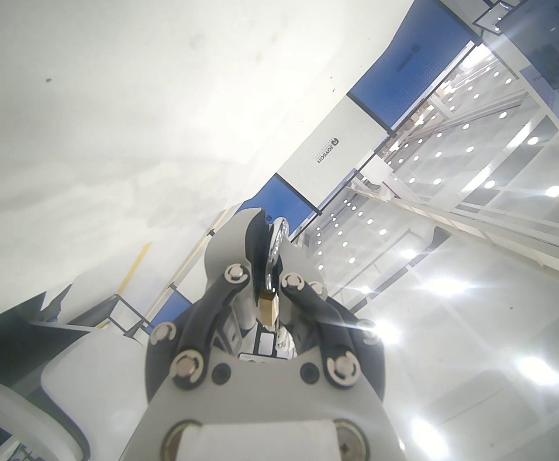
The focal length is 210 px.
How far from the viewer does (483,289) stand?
3566 millimetres

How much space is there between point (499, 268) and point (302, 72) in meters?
5.216

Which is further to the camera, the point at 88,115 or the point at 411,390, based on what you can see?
the point at 411,390

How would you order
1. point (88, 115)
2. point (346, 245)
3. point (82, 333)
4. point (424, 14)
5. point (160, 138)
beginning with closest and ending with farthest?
point (88, 115) → point (160, 138) → point (82, 333) → point (424, 14) → point (346, 245)

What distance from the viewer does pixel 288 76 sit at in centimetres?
21.7

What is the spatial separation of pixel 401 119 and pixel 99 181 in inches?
135.50

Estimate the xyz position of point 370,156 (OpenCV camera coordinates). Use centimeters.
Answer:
(136.6, -103.2, 283.9)

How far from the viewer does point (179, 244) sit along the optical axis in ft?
9.828

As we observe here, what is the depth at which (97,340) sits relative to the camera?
0.412 meters

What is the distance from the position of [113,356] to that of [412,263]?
19.979ft

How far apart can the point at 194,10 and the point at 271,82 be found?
0.124 m

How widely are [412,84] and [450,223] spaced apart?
11.495ft

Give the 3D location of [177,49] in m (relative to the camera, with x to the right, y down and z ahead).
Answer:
(-0.046, -0.089, 0.097)

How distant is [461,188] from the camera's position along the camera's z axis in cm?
454.9

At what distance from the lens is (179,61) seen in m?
0.103

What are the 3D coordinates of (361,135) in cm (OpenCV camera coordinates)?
(122.8, -128.4, 277.9)

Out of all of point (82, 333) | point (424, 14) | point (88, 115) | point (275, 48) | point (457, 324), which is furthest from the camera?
point (457, 324)

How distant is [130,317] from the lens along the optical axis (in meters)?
3.396

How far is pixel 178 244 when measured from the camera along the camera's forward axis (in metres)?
2.959

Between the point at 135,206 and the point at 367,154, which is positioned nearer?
the point at 135,206

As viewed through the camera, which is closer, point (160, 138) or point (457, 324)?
point (160, 138)

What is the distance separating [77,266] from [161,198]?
3.70 inches

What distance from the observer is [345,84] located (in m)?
0.500
